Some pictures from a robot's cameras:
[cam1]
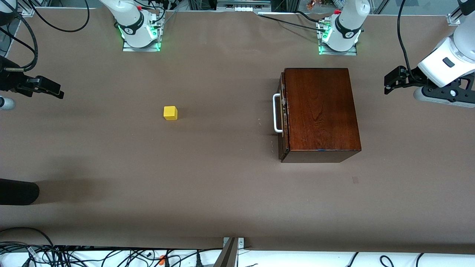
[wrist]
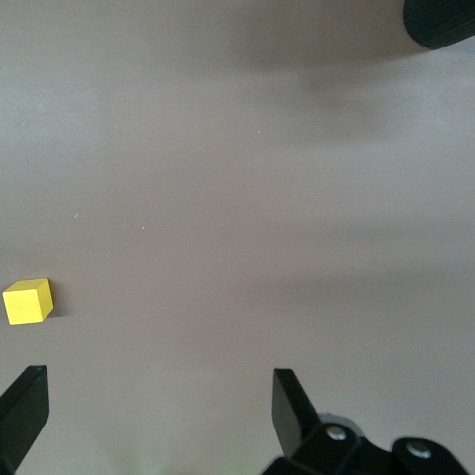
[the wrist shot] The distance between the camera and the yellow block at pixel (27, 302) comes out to five hundred thirty-three millimetres.
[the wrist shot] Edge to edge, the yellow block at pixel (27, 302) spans sixty-six millimetres.
